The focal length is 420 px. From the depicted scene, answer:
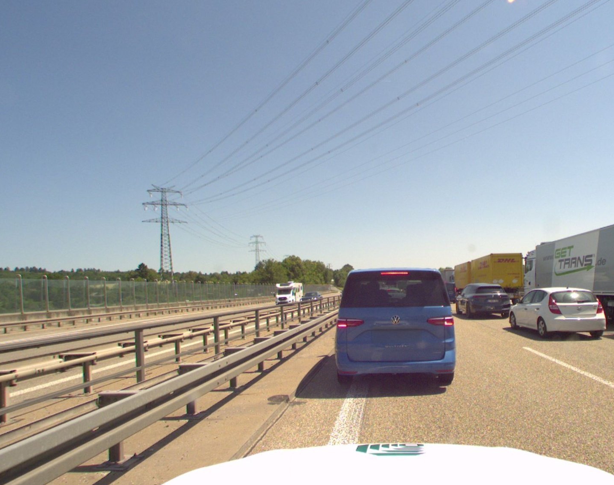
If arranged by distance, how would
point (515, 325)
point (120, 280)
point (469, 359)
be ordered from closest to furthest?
point (469, 359) → point (515, 325) → point (120, 280)

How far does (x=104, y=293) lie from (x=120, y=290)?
2074 millimetres

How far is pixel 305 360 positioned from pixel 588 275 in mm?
12774

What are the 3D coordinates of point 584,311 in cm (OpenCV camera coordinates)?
(783, 187, 1040)

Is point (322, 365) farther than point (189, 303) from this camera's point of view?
No

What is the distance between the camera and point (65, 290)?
34.9 metres

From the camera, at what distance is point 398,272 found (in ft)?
19.9

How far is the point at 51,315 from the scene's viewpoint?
32.8 m

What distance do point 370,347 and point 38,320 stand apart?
31913 millimetres

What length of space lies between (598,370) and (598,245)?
9891 mm

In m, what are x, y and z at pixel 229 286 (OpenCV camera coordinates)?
(-11.05, 6.76, 65.91)

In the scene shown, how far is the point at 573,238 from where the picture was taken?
1612 cm

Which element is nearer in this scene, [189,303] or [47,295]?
[47,295]

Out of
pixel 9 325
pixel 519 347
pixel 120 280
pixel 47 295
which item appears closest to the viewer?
pixel 519 347

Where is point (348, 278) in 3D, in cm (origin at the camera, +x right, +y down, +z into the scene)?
(68, 56, 635)

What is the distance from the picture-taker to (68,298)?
3458cm

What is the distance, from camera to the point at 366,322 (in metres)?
6.02

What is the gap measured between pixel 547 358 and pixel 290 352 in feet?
18.6

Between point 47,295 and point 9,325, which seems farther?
point 47,295

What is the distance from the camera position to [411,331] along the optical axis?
6.01 m

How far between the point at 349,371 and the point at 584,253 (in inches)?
551

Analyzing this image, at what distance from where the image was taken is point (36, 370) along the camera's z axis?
18.8 ft

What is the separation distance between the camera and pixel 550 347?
917 cm
